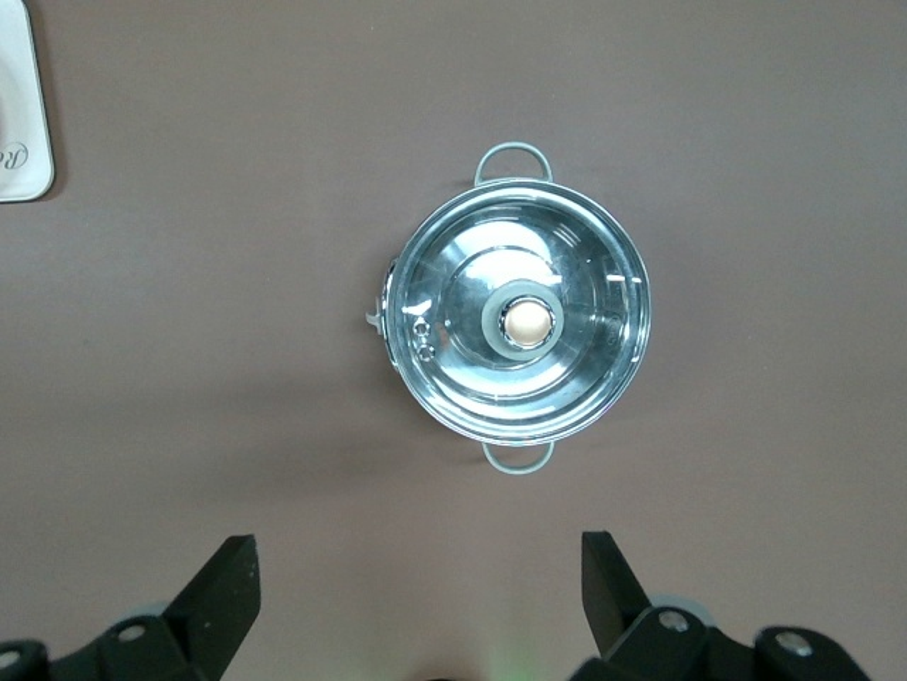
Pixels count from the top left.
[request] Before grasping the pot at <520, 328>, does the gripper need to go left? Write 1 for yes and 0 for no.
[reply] 0
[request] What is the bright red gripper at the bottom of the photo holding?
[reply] The gripper is black, and it's holding nothing.
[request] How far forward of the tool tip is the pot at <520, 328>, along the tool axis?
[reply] 0.29 metres more.
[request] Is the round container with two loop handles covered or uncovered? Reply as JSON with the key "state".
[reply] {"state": "covered"}
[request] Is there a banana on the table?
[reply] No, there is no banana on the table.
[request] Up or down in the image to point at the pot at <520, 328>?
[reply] Up, toward the pot at <520, 328>.
